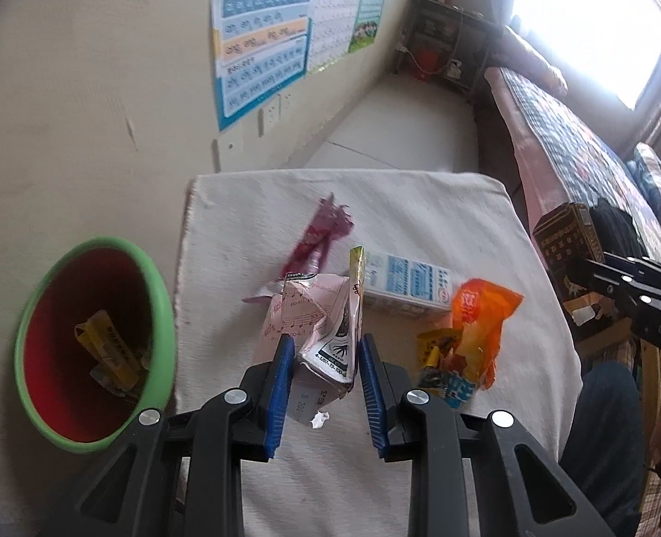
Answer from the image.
What depth would a depth sensor at the camera report for the crumpled pink drink carton @ (322, 332)? A rough figure will do. -> Somewhere near 114 mm.
distance camera the tiny white scrap @ (319, 419)
A rough figure will do. -> The camera is 129 mm from the tiny white scrap @ (319, 419).
Is the table @ (419, 202) at less than 200 mm from the camera? Reply YES or NO. -> NO
Tell me the distance from the viewpoint to the spot at (345, 158). A rough figure will do. -> It's roughly 1119 mm from the lens.
Measured from the camera, is the white-and-blue milk carton @ (410, 286) farther than the orange plastic bag @ (480, 318)? Reply YES or NO. -> YES
The tiny white scrap @ (319, 419) to the white-and-blue milk carton @ (410, 286), how far? A rough figure will do. -> Estimated: 185 mm.
Which has the lower depth value, the green bin @ (163, 314) or the magenta wrapper @ (322, 235)? -> The green bin sits closer.
